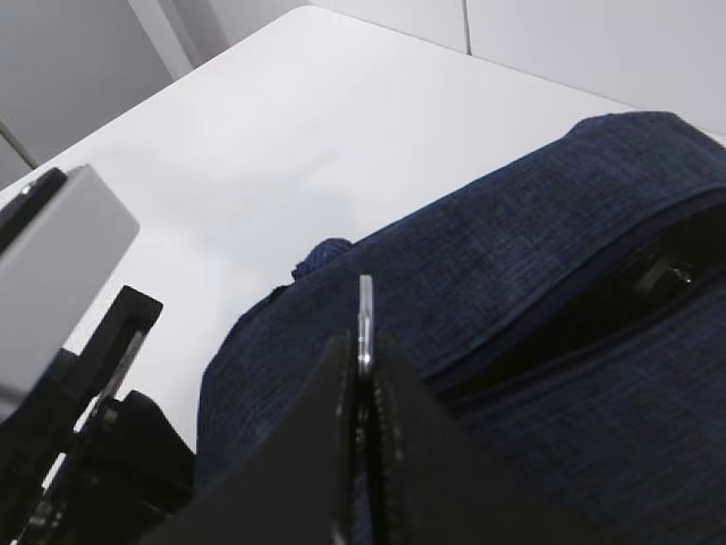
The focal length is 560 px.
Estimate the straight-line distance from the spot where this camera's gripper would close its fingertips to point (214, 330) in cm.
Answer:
33.3

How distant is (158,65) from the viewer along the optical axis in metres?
1.136

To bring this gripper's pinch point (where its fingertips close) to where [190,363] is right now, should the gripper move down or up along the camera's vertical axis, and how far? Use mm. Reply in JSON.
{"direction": "down", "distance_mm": 58}

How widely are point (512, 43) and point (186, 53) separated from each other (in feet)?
2.498

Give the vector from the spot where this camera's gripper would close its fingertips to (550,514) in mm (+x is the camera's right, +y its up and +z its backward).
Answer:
(21, -3, 61)

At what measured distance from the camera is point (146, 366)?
0.425 m

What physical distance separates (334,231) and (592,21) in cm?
27.9

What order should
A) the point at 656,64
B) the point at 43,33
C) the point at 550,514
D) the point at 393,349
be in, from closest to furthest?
the point at 550,514, the point at 393,349, the point at 656,64, the point at 43,33

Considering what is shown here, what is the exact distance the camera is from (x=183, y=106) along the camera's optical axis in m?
0.673

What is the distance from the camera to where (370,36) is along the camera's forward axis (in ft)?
2.192

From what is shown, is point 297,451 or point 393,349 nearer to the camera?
point 297,451

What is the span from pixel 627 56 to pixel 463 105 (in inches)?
5.70

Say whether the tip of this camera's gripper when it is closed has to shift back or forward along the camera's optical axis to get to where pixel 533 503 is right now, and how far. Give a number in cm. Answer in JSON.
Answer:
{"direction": "back", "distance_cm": 5.8}

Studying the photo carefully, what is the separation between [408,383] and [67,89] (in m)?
1.141

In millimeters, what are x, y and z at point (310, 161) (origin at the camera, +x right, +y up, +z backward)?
(-54, 87, -540)

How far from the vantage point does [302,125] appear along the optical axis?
0.582m

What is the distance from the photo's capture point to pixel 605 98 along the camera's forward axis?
49.5 cm

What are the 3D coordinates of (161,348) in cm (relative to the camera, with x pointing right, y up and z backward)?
(-15.8, -7.4, -43.3)

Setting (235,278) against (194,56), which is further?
(194,56)

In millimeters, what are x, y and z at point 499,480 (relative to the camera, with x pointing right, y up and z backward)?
(16, -28, -68)

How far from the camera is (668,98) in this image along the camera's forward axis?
460 mm

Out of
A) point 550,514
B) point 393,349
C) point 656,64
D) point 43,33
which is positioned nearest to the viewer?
point 550,514

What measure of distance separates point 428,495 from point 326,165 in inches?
18.97

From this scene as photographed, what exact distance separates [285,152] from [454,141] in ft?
0.556

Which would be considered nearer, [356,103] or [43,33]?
[356,103]

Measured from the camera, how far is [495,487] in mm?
66

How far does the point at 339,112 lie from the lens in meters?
0.581
